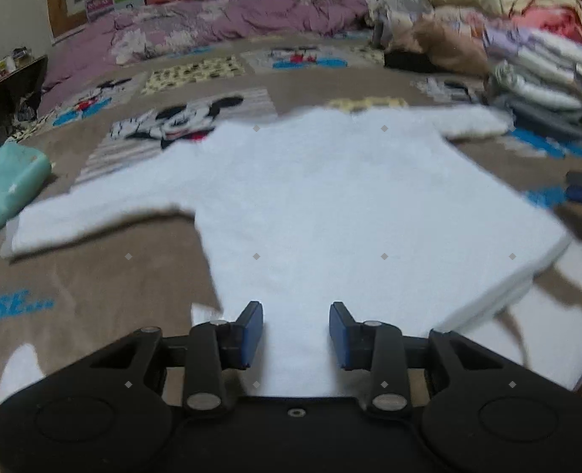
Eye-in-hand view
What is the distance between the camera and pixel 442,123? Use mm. About 366 millimeters.
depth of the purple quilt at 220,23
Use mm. About 1142 millimeters.
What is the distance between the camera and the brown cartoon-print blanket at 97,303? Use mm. About 208 millimeters.
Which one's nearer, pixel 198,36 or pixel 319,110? Pixel 319,110.
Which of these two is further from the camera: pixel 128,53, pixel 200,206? Pixel 128,53.
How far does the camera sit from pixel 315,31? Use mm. About 1179 millimeters.
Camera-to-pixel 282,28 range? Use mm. About 1192 millimeters.
